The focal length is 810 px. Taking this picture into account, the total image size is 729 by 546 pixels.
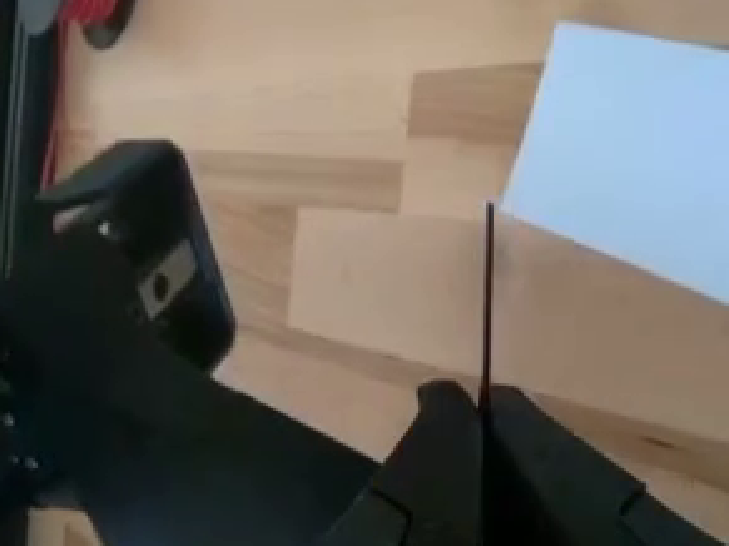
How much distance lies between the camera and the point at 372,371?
0.262 metres

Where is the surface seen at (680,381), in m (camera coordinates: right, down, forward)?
(0.073, 0.025, 0.182)

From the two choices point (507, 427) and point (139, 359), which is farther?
point (139, 359)

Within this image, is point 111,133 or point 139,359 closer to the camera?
point 139,359

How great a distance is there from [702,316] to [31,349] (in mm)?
138

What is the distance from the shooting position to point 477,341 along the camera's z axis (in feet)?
0.750

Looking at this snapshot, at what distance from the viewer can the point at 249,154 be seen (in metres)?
0.320

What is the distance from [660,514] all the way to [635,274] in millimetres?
132

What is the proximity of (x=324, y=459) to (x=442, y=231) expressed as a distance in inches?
5.35

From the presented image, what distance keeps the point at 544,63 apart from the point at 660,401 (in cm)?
9.3

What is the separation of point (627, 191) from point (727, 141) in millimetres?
26

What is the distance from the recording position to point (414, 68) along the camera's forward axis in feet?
0.830

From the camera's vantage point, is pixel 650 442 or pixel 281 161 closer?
pixel 650 442

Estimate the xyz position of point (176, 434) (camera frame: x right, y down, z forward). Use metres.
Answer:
(-0.027, 0.024, 0.120)

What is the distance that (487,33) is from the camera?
0.231 metres

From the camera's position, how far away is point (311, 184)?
0.952 feet

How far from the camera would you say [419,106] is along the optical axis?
0.821 ft

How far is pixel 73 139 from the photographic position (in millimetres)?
443

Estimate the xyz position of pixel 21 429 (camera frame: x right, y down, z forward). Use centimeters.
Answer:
(-6.0, 2.7, 14.4)

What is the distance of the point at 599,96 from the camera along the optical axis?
0.195 metres

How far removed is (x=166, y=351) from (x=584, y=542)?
0.085 meters

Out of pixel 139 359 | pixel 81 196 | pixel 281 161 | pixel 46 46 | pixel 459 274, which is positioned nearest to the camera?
pixel 139 359

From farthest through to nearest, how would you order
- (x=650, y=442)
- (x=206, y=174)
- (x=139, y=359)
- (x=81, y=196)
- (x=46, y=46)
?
(x=46, y=46), (x=206, y=174), (x=650, y=442), (x=81, y=196), (x=139, y=359)
